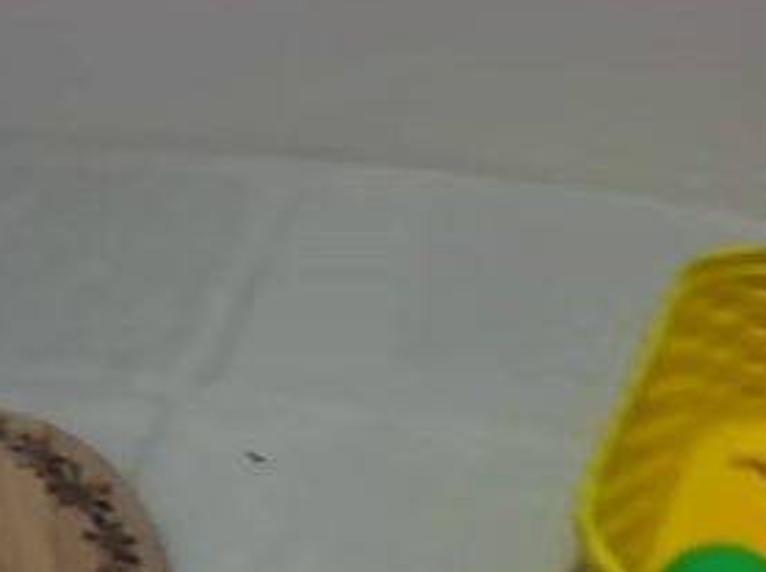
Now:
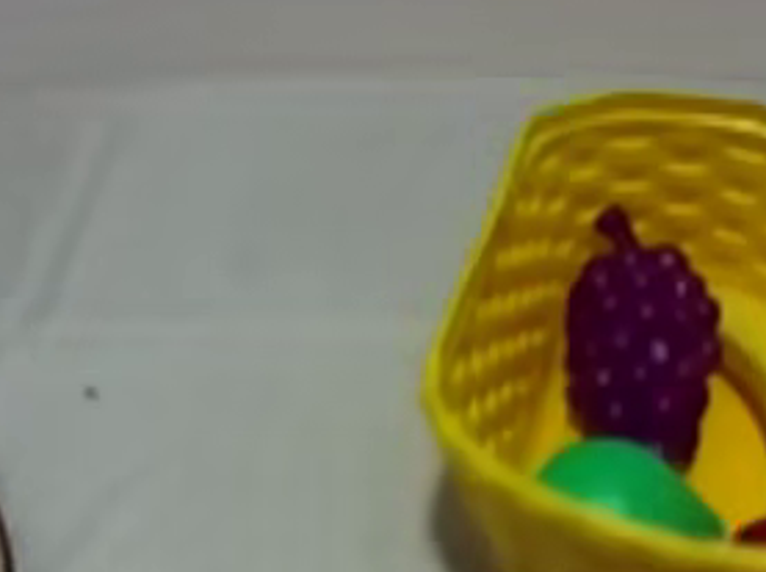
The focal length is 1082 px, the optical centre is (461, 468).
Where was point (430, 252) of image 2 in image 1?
[573, 364]
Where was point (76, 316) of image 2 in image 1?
[245, 382]
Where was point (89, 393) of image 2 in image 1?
[255, 459]
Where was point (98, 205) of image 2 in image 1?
[270, 276]
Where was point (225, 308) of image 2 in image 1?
[385, 393]
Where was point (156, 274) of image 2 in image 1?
[322, 352]
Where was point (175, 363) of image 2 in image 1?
[336, 440]
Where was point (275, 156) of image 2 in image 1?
[437, 250]
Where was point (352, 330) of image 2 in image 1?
[499, 430]
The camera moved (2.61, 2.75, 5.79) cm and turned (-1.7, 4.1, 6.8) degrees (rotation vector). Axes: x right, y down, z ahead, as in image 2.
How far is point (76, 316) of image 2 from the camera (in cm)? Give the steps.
In image 1: (245, 382)
Lens distortion: too large to triangulate
Depth by eye ≈ 48.9 cm
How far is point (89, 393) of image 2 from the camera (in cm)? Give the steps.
In image 1: (255, 459)
Lens distortion: too large to triangulate
Depth by eye ≈ 46.0 cm
